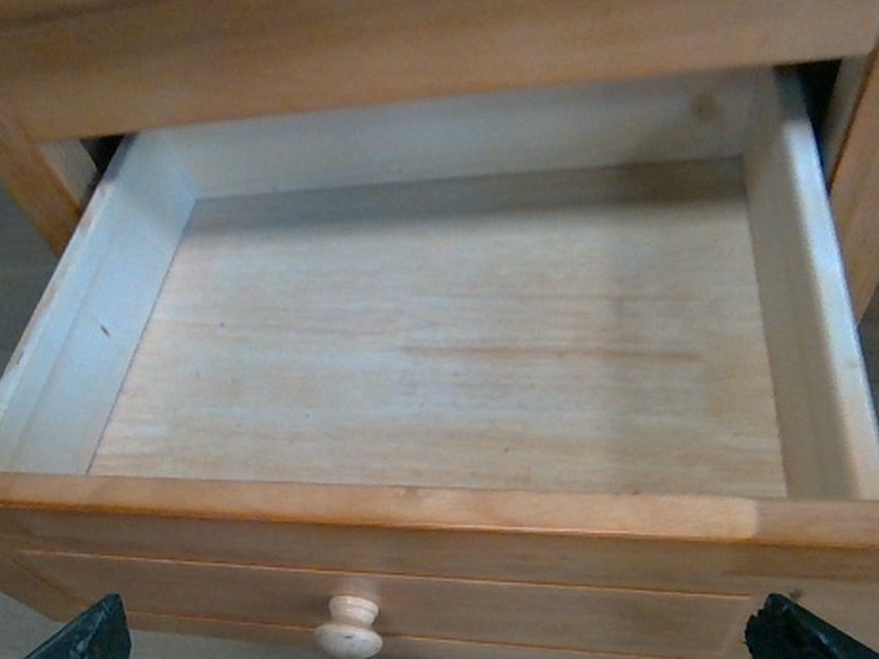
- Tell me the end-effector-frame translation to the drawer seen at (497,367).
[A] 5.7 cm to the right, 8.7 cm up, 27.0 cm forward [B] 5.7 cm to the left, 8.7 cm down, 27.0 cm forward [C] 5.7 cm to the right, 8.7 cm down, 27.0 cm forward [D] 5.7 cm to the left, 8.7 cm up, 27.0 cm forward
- [C] 5.7 cm to the right, 8.7 cm down, 27.0 cm forward
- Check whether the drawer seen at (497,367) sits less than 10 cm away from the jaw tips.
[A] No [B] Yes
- [A] No
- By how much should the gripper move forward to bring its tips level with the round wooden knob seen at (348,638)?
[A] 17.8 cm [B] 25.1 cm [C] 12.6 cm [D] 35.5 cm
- [C] 12.6 cm
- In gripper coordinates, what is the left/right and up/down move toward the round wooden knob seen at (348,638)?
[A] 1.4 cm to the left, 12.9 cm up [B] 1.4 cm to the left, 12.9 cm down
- [B] 1.4 cm to the left, 12.9 cm down
